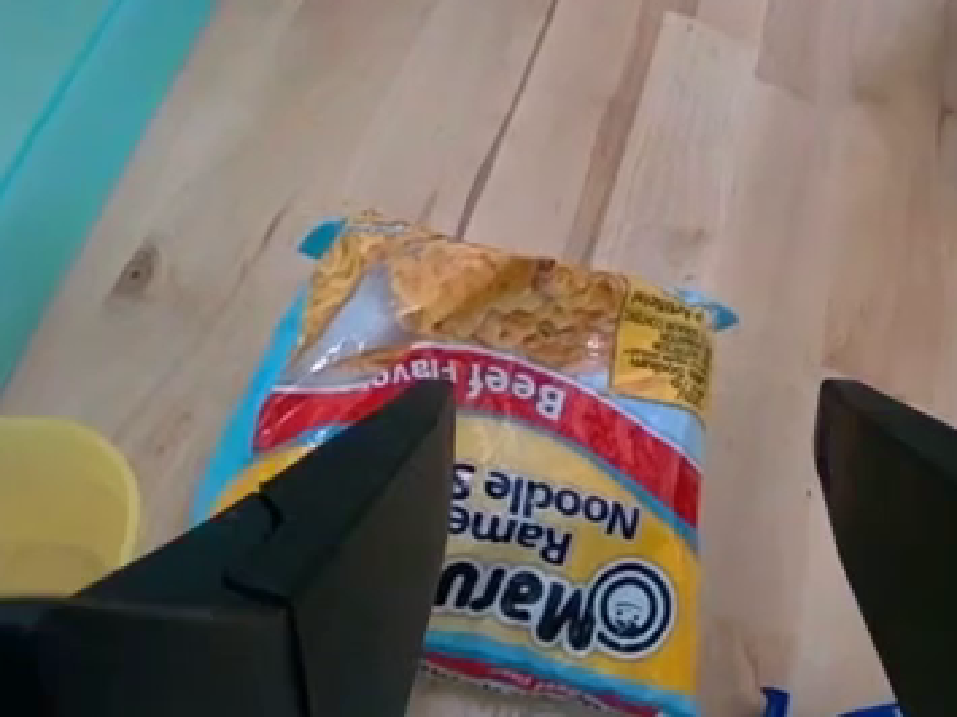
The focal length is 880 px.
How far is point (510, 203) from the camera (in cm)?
30.2
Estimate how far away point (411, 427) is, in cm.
9.0
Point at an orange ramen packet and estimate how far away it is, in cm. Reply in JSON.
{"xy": [505, 446], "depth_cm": 20.5}
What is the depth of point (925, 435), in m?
0.087
